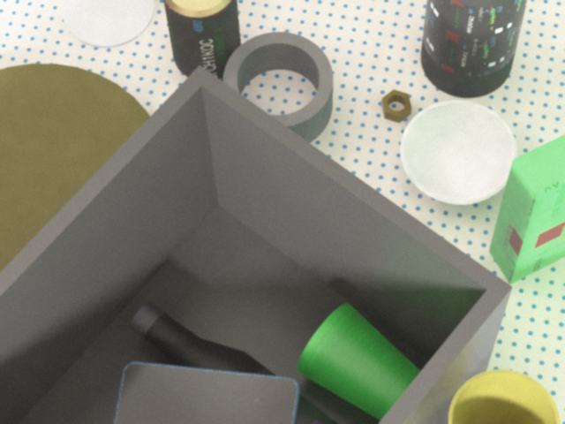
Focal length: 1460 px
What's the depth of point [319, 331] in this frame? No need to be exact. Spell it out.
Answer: one hundred twenty-one centimetres
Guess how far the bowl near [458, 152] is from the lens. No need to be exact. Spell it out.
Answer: one hundred thirty-five centimetres
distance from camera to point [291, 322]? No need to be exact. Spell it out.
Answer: one hundred twenty-nine centimetres
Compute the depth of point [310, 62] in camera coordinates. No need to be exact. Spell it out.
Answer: one hundred thirty-six centimetres
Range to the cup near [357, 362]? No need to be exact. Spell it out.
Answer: one hundred twenty centimetres
